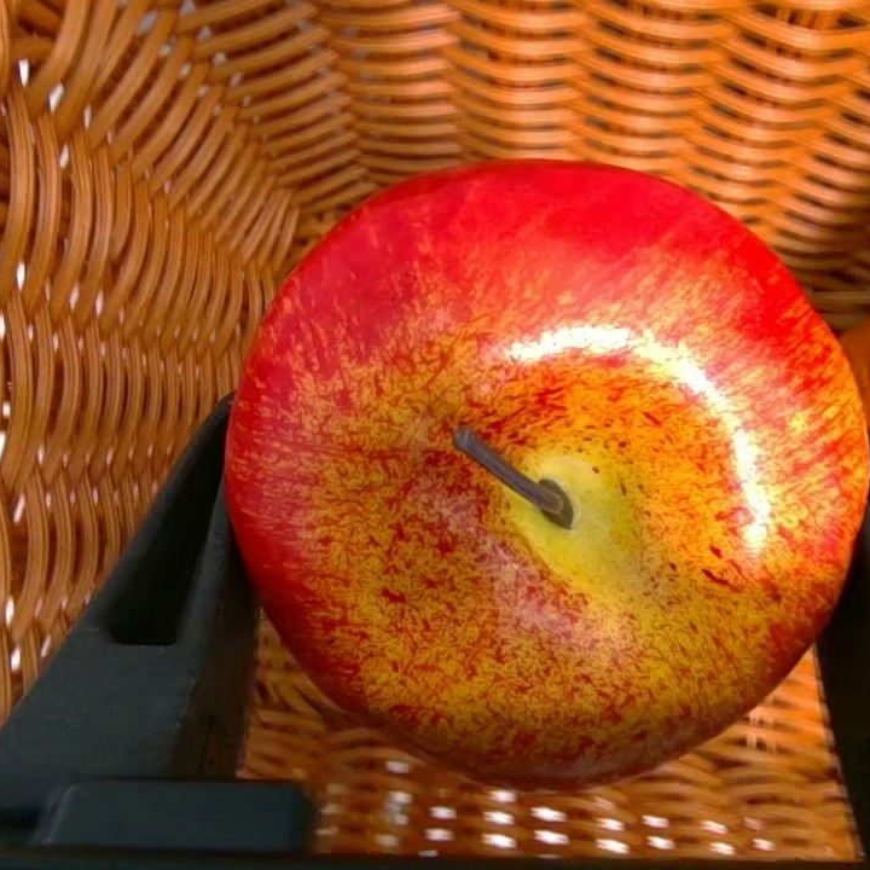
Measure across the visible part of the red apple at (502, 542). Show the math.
Real span ≈ 7.0 cm
Endpoints: (392, 735), (701, 198)
Span in the image = √((701 - 392)² + (735 - 198)²) = 620 px
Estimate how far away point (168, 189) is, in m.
0.154
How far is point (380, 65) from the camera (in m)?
0.157
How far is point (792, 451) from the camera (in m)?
0.084
